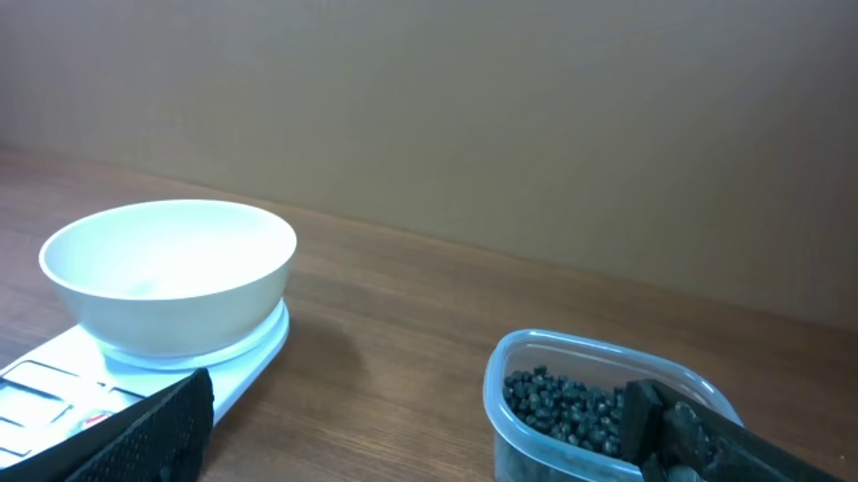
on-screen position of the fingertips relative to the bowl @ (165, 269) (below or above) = below
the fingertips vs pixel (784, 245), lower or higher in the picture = lower
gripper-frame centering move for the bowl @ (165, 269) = 0.233 m left, 0.113 m down
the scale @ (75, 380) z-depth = 0.295 m
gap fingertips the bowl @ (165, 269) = 0.371 m
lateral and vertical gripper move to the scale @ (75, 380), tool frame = 0.240 m left, 0.139 m down
